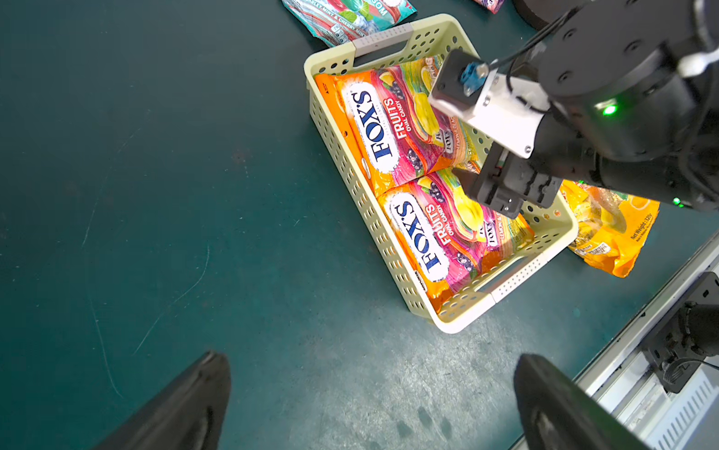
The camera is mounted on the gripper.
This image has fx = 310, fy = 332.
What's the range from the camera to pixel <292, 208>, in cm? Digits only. 35.6
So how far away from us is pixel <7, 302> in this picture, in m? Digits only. 0.291
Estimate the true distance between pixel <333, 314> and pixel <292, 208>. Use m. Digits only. 0.118
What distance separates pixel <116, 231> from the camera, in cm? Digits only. 31.6
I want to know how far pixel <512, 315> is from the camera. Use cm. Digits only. 38.9
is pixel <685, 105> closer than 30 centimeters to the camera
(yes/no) yes
